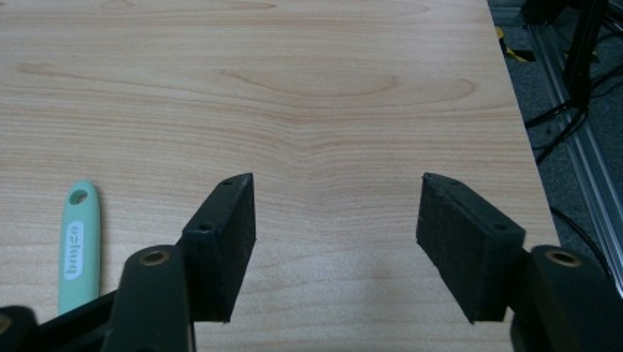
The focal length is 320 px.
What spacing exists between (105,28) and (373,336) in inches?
8.91

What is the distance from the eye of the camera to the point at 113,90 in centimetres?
17.4

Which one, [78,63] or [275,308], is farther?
[78,63]

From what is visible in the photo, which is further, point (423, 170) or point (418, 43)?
point (418, 43)

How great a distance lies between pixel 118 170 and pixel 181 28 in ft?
0.32

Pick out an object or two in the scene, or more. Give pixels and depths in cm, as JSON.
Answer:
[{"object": "mint green handle", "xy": [78, 242], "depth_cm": 13.0}]

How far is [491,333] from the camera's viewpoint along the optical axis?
121 millimetres

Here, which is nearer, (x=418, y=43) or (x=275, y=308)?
(x=275, y=308)

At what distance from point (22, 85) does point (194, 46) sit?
0.313 feet

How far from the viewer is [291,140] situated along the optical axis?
159 mm

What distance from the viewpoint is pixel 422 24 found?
19.5 cm

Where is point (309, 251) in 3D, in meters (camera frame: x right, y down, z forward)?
(-0.001, 0.032, 0.135)

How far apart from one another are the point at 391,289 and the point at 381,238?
21 millimetres

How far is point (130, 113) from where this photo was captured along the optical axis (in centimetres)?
16.6

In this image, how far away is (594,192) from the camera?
23.11 inches

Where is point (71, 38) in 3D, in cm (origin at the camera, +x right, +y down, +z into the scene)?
(-14.5, -8.3, 19.1)

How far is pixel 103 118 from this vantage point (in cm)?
16.5

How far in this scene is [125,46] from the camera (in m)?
0.19
